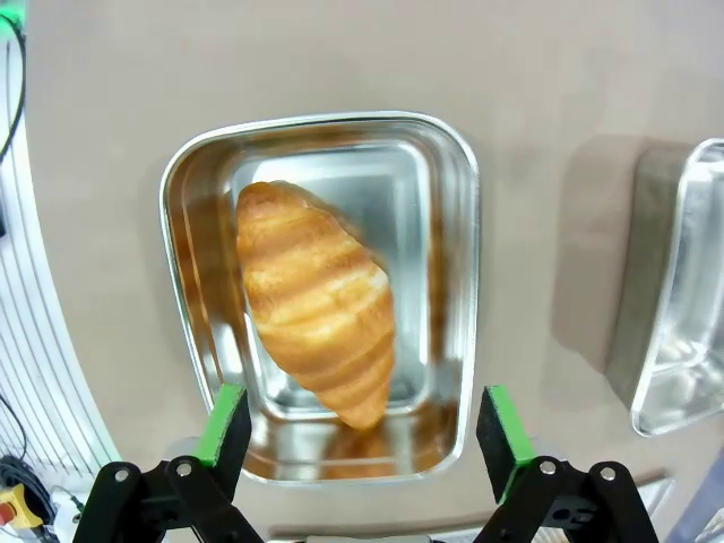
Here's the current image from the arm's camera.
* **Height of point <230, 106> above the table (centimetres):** 0.0
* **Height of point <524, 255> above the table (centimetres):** 0.0
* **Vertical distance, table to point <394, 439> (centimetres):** 3.0
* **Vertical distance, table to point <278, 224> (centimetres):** 3.2
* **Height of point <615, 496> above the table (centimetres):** 16.1
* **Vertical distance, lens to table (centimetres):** 20.9
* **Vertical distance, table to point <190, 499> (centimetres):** 15.3
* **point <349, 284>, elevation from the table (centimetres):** 3.9
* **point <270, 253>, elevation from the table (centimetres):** 3.7
